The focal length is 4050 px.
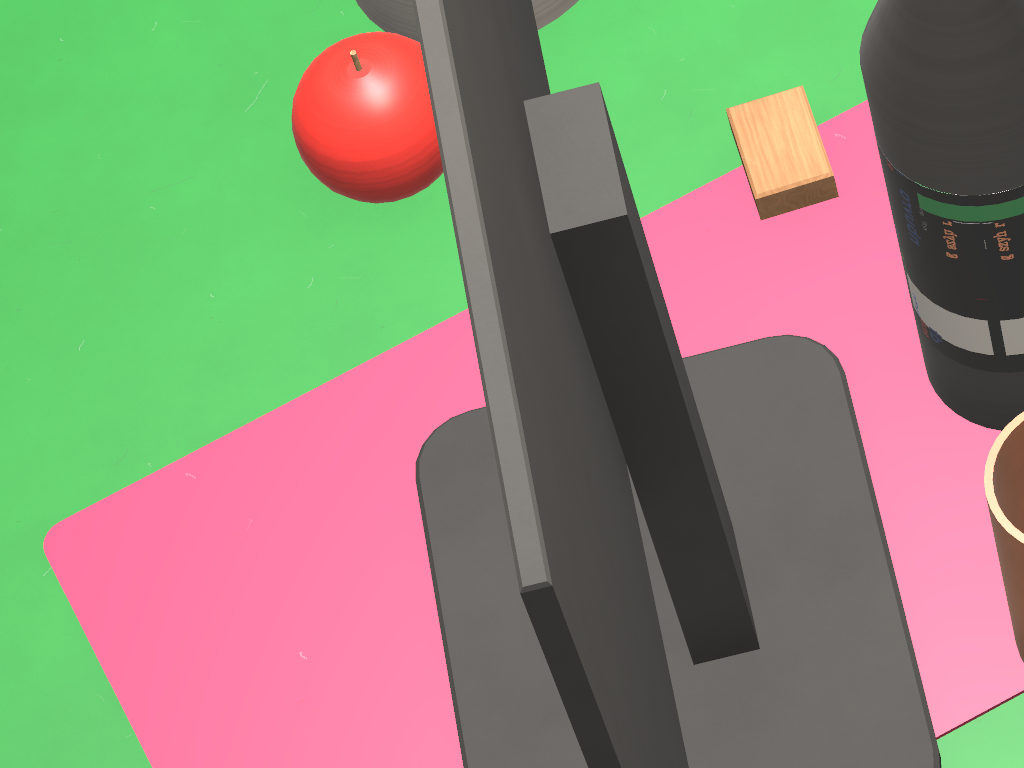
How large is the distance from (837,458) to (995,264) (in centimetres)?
12.2

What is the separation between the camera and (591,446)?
48.75 inches

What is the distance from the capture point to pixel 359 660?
1.528 metres

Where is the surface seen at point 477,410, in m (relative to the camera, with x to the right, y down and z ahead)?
(-0.013, 0.010, 1.569)

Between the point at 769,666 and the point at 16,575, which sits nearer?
the point at 769,666

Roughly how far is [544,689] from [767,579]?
3.63 inches

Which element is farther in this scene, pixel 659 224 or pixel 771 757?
pixel 659 224

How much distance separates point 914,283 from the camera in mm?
1481

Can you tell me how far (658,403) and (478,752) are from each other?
195mm

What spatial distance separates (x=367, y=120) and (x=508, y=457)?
24.61 inches

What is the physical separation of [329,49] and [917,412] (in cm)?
28.4

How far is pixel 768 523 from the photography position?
151.3cm

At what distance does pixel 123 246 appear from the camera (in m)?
1.667

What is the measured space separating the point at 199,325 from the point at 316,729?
0.663ft

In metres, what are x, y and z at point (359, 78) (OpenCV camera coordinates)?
(-0.061, -0.121, 1.607)

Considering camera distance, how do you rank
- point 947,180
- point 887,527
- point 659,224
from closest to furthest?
point 947,180 → point 887,527 → point 659,224

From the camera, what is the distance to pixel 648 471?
138.1 cm

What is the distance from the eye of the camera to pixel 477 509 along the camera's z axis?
154.4cm

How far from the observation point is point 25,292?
1664 millimetres

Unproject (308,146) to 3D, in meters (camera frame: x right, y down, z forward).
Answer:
(-0.081, -0.095, 1.618)

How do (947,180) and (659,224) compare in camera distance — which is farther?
(659,224)

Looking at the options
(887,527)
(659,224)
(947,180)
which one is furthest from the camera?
(659,224)

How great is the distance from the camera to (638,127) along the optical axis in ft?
5.403
